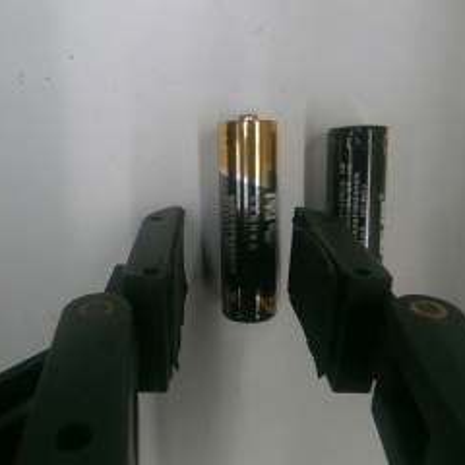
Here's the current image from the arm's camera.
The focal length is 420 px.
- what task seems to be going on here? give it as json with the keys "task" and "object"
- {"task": "picking up", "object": "battery"}
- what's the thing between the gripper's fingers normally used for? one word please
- power
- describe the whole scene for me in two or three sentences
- a black two-fingered gripper is reaching over a plain, light-coloured surface, with its open fingers on either side of a black and gold battery. another dark cylinder, which looks like a second battery, lies to the right and is partly hidden behind the right finger.
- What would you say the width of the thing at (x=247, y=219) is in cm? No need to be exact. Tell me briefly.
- Somewhere near 1 cm.
